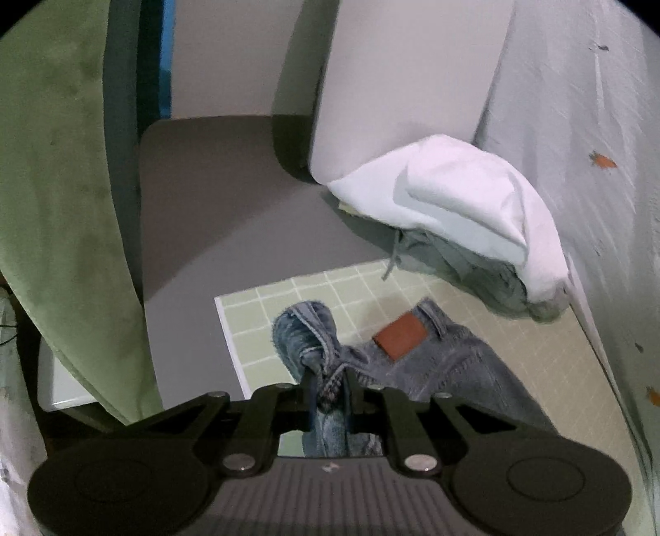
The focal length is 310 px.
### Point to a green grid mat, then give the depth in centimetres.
264,313, 35 cm

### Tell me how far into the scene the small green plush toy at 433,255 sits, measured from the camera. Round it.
Not in view

